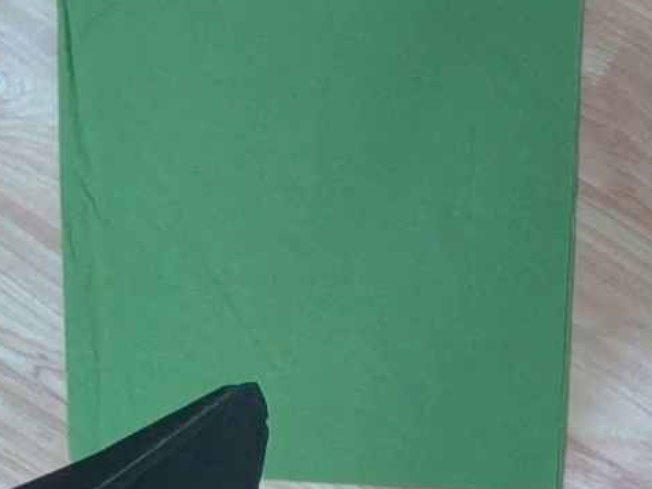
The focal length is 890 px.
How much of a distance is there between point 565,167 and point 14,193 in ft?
0.724

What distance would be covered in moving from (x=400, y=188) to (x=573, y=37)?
87mm

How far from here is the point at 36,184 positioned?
387mm

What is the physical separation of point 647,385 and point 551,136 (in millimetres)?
104

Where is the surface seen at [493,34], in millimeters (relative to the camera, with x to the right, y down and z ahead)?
(64, -79, 333)

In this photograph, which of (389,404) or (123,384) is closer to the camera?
(389,404)

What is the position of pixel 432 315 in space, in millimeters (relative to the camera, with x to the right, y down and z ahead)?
(43, 28, 347)

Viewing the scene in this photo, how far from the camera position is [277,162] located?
0.359 meters

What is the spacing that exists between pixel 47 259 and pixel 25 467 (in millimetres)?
89

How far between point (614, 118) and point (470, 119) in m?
0.055

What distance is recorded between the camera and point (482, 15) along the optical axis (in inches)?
13.13

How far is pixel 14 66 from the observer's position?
0.386 metres

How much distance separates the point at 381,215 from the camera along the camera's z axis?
1.146 feet

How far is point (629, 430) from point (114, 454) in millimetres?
259

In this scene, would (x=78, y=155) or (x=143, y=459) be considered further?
(x=78, y=155)

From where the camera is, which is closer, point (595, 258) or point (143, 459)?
point (143, 459)

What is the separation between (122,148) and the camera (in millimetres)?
374

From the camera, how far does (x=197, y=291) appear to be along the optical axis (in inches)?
14.62

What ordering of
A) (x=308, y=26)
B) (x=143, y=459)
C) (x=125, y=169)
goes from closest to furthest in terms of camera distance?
(x=143, y=459)
(x=308, y=26)
(x=125, y=169)

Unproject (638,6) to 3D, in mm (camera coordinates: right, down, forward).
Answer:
(117, -90, 319)

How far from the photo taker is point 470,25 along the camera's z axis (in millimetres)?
335

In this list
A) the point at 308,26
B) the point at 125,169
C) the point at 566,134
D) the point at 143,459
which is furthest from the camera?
the point at 125,169

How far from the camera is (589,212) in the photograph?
0.328 meters
